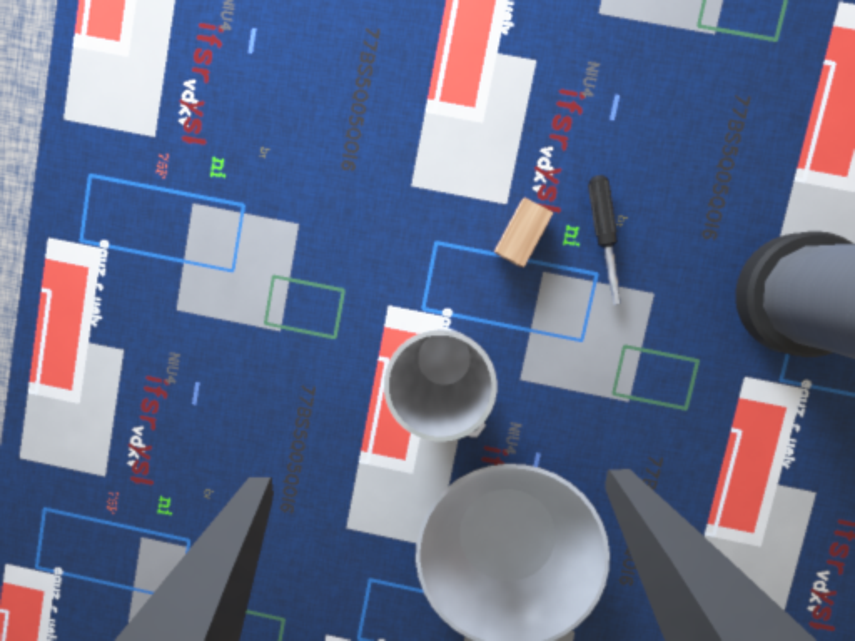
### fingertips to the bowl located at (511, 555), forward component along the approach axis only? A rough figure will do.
20cm

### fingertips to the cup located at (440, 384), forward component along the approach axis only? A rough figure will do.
25cm

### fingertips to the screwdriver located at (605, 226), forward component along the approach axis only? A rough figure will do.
27cm

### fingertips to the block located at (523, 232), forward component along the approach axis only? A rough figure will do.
26cm

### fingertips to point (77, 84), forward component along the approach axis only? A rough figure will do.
35cm

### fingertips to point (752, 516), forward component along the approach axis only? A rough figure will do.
20cm

